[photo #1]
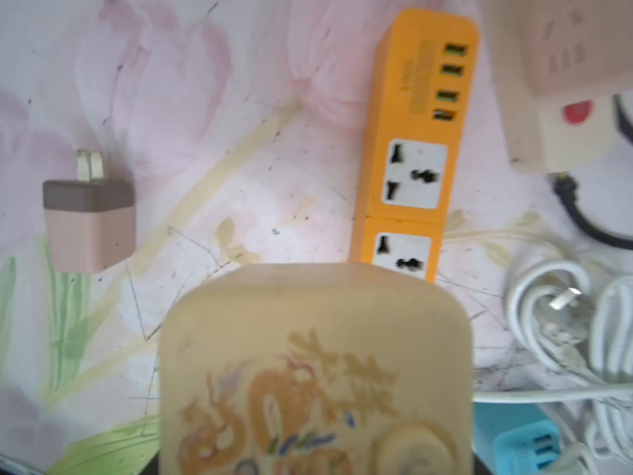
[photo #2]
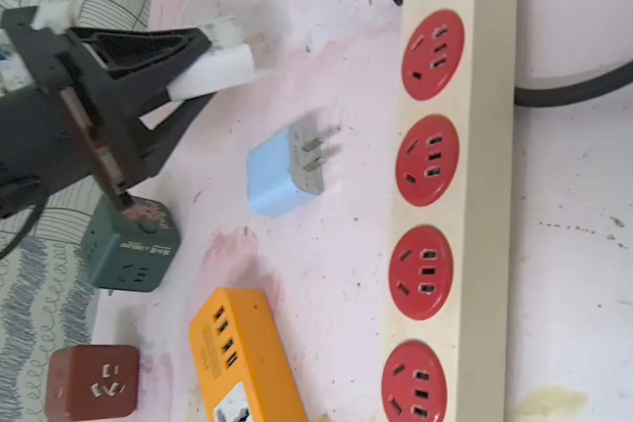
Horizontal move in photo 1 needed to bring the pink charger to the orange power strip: right.
